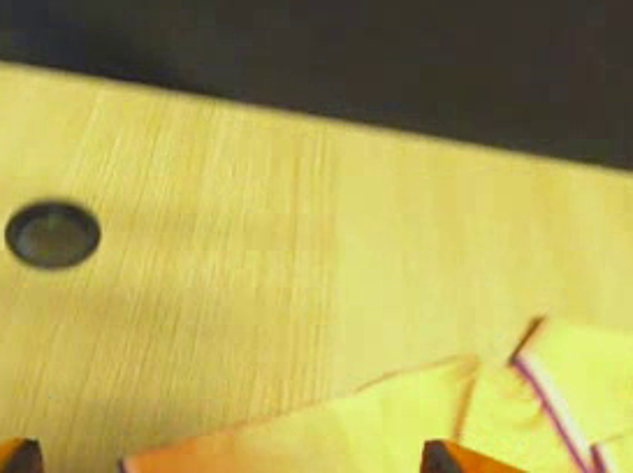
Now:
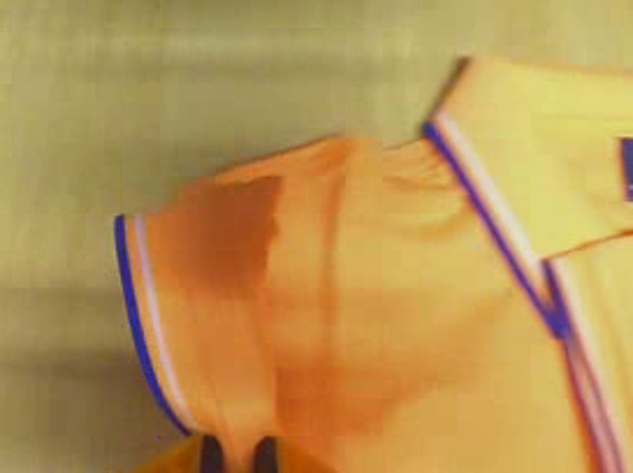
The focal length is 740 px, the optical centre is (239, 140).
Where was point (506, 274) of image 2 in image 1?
[566, 453]
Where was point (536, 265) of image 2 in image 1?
[586, 448]
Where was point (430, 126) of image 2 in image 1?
[516, 359]
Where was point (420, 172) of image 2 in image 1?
[514, 388]
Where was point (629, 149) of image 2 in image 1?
out of view
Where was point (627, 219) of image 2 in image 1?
out of view
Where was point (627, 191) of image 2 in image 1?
out of view
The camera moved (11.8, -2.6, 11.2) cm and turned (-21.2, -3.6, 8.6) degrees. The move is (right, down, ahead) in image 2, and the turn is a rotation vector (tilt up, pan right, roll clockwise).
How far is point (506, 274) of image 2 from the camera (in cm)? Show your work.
Match in image 1: (566, 453)
Lens distortion: too large to triangulate
Depth ≈ 25.5 cm
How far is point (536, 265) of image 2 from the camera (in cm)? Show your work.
Match in image 1: (586, 448)
Lens distortion: too large to triangulate
Depth ≈ 25.4 cm
